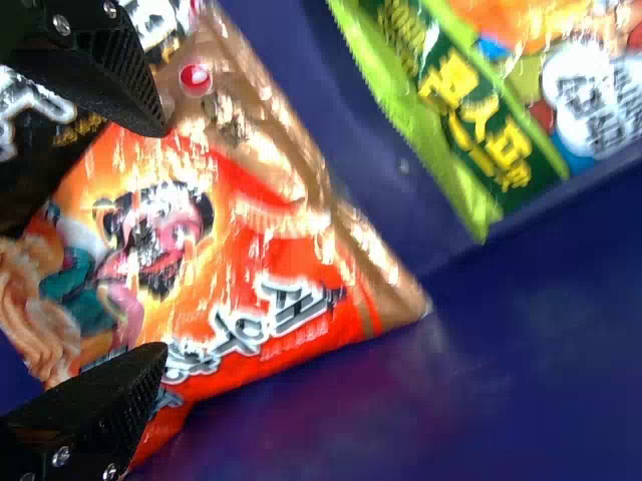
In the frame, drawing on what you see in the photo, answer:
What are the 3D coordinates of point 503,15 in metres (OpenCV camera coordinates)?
(0.065, -0.081, 0.143)

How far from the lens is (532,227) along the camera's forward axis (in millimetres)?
206

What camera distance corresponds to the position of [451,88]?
0.16 m

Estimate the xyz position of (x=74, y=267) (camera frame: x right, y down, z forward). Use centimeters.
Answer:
(-12.8, 1.5, 20.0)

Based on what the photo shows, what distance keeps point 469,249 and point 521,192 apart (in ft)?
0.17

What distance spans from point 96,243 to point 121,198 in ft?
0.09

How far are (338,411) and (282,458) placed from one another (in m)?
0.03

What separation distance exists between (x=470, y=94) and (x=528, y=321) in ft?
0.30

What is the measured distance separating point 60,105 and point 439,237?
20.1 centimetres

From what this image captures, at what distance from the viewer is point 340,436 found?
0.16 metres

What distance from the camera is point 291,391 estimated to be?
206mm

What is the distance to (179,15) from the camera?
0.18 meters

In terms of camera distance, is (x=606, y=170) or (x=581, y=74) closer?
(x=581, y=74)

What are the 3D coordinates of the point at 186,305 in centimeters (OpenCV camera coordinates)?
(-6.7, 3.3, 19.1)

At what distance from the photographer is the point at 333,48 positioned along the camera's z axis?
201 millimetres

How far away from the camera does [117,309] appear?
198mm

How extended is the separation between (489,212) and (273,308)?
10.9cm

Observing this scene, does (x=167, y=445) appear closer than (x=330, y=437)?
No

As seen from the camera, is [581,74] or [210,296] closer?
[581,74]

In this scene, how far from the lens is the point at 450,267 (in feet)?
0.72

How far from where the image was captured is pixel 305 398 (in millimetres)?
195
